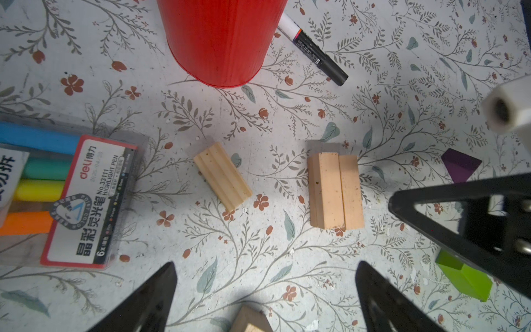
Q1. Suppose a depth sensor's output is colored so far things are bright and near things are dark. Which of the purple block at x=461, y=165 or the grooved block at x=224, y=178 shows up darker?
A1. The grooved block.

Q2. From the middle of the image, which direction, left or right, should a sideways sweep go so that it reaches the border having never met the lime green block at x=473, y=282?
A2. Left.

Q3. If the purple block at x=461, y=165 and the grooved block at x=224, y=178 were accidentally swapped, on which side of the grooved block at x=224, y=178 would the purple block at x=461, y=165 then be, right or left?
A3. Left.

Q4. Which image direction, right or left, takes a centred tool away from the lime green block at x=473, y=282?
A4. Left.

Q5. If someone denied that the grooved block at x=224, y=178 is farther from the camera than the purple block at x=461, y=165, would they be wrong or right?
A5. Right.

